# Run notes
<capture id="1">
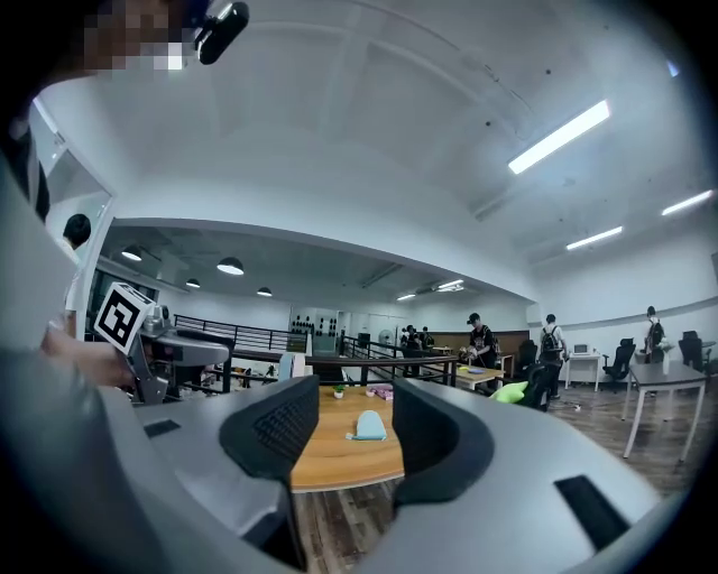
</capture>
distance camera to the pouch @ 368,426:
71 centimeters
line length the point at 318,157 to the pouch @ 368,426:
269 centimeters
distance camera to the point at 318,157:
179 centimeters
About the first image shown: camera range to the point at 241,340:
565 centimeters
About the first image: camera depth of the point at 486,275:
246 centimeters
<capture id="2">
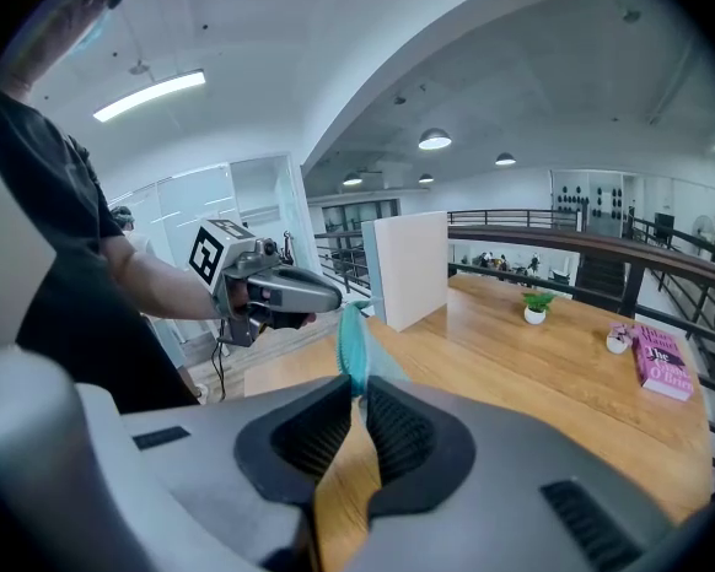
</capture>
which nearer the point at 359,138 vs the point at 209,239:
the point at 209,239
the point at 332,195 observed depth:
518 centimeters
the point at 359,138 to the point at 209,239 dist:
538 centimeters
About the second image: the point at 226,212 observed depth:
233 centimeters
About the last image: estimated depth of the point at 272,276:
21 centimeters
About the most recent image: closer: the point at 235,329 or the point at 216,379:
the point at 235,329
